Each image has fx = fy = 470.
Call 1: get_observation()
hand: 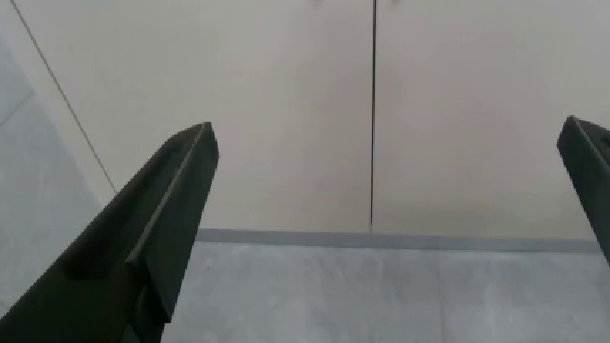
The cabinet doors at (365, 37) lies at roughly 20.4 in from the camera.
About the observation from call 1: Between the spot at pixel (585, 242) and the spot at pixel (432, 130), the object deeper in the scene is the spot at pixel (585, 242).
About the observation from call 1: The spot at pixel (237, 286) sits 33.2 in from the camera.
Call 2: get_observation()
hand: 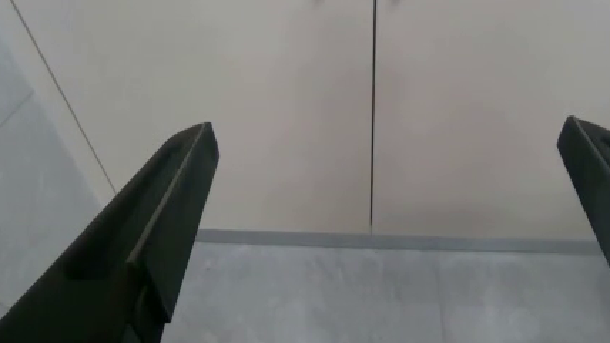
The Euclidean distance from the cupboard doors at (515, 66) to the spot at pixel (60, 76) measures 21.9 in.
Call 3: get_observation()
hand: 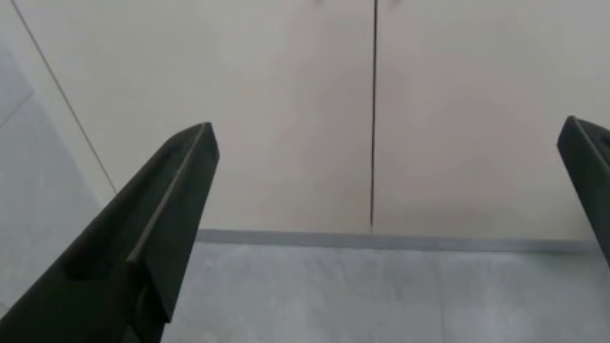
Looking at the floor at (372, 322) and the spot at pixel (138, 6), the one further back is the floor at (372, 322).
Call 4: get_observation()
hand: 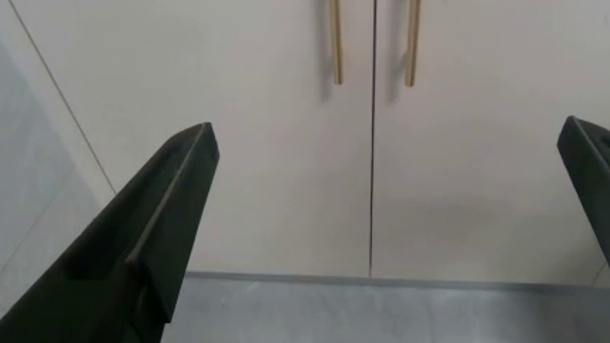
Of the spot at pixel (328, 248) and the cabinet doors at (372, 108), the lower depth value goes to the cabinet doors at (372, 108).
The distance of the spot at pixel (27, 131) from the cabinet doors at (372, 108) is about 17.5 in.
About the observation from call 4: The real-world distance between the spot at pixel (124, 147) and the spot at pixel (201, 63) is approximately 7.8 in.
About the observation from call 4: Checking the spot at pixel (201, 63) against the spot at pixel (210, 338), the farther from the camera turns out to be the spot at pixel (210, 338).
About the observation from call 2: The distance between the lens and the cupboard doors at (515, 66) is 20.3 in.
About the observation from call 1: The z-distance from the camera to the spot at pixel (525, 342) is 28.3 in.
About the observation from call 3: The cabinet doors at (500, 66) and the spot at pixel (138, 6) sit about 16.3 in from each other.
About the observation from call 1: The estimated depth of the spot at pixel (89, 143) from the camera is 27.0 in.
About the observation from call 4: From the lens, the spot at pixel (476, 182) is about 25.8 in away.
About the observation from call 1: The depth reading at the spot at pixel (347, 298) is 31.7 in.
